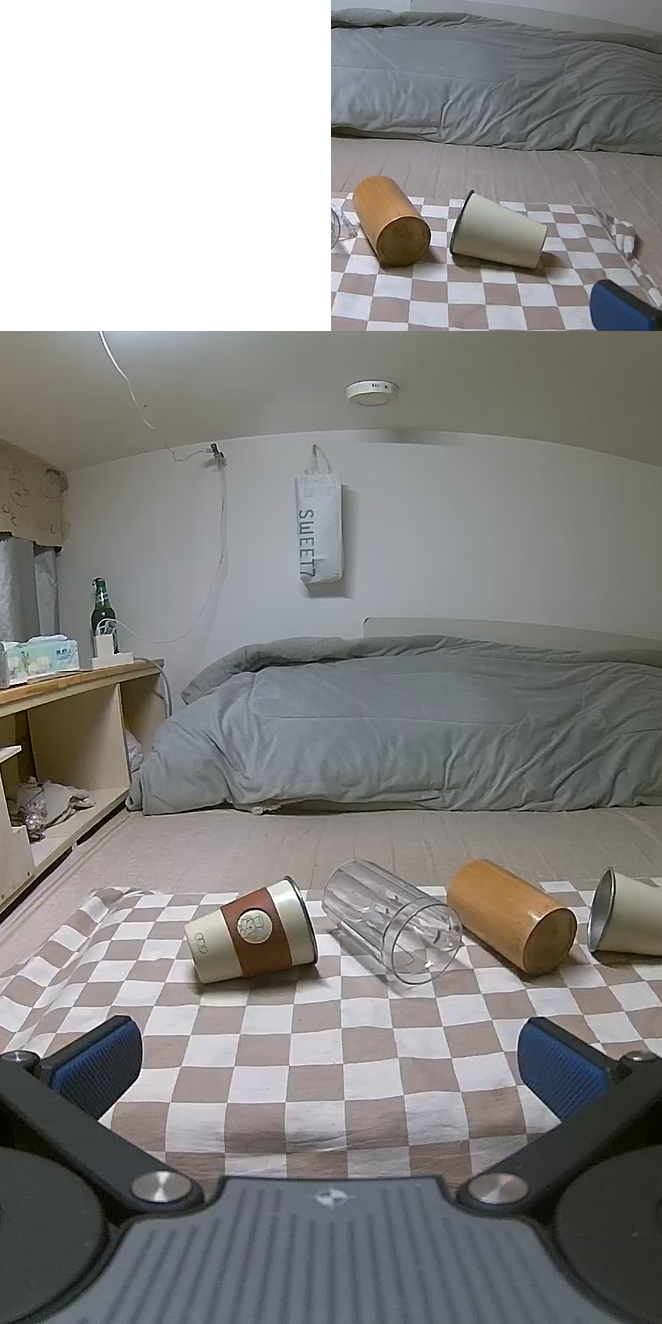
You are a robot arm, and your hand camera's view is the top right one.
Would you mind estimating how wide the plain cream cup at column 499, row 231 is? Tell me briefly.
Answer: Somewhere near 6.6 cm.
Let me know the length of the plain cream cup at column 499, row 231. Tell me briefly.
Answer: It's about 10.6 cm long.
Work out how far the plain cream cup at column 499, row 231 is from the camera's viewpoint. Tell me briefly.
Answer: The camera is 48.7 cm from the plain cream cup at column 499, row 231.
